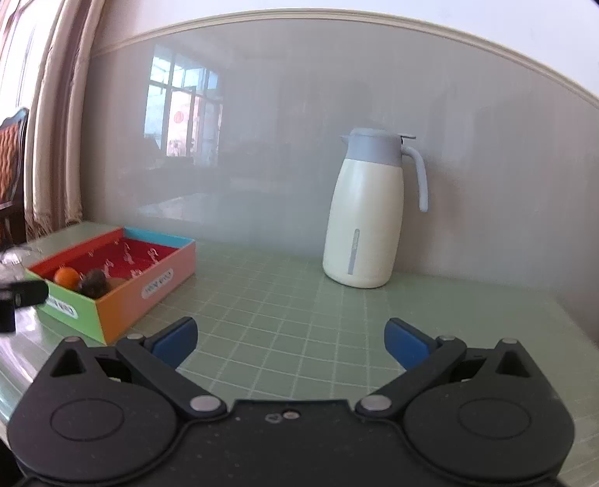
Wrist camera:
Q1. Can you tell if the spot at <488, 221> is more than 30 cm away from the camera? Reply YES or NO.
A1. YES

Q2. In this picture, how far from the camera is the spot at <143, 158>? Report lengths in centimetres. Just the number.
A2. 68

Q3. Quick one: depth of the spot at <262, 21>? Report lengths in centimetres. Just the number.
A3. 53

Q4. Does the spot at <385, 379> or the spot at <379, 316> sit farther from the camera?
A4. spot at <379, 316>

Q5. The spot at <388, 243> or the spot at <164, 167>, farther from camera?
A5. spot at <164, 167>

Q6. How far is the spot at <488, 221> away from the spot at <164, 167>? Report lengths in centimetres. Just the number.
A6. 79

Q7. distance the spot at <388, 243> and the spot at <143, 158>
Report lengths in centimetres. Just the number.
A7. 64

